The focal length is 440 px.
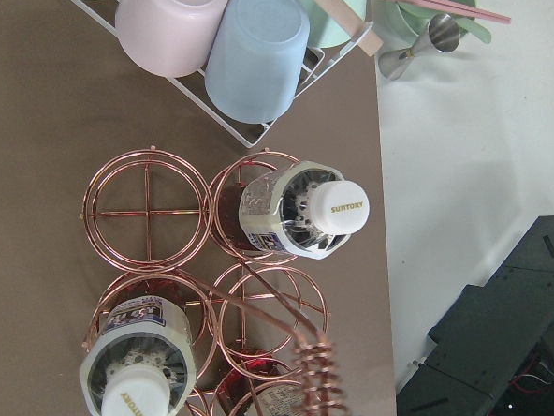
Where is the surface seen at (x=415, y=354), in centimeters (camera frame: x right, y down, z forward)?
(19.4, 20.5, 60.4)

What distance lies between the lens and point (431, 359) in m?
0.565

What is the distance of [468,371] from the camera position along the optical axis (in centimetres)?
50.3

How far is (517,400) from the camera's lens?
1.780ft

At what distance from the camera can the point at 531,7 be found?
2.289 feet

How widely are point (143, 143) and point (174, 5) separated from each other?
0.167 m

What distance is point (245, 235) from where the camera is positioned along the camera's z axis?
13.28 inches

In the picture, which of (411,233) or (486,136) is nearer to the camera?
(411,233)

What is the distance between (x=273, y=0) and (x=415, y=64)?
0.399 meters

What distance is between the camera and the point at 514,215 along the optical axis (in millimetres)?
671

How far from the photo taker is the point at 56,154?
39.0 centimetres

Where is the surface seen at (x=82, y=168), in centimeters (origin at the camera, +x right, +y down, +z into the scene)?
(-17.5, -3.6, 39.6)

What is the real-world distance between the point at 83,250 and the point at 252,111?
0.198m

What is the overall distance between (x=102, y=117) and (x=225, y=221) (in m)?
0.154

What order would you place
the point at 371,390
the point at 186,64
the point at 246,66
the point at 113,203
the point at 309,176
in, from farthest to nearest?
the point at 371,390 > the point at 113,203 > the point at 186,64 > the point at 246,66 > the point at 309,176

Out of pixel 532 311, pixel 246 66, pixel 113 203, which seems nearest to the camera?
pixel 246 66

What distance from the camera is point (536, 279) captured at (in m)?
0.550

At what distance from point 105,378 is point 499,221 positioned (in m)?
0.617

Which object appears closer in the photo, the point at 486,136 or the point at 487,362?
the point at 487,362

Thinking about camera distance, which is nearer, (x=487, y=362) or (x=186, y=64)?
(x=186, y=64)

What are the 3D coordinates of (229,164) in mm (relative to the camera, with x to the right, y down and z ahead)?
(-47, -43, 436)

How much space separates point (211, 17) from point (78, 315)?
0.911 feet

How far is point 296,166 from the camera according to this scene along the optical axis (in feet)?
0.901
